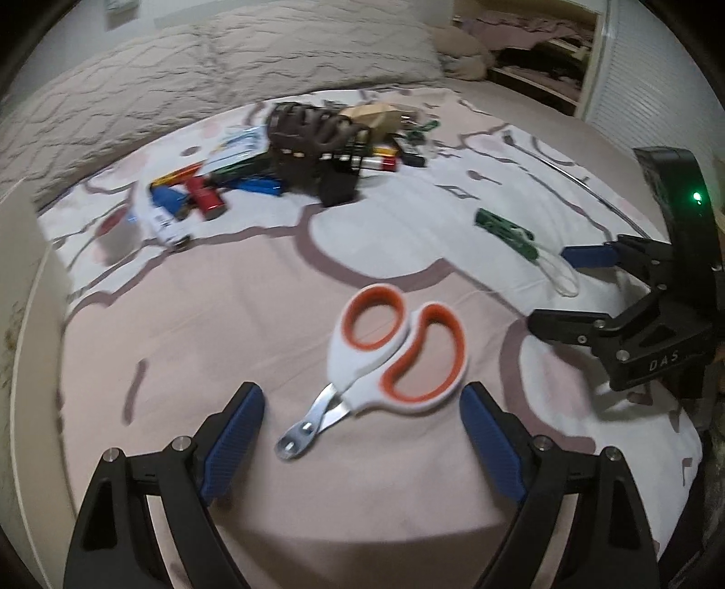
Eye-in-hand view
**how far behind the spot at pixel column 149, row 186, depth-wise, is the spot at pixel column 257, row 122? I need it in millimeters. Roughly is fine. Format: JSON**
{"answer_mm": 78}

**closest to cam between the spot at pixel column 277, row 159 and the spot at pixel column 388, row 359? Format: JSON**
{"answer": "spot at pixel column 388, row 359"}

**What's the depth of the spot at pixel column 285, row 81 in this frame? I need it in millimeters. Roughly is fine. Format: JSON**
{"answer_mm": 442}

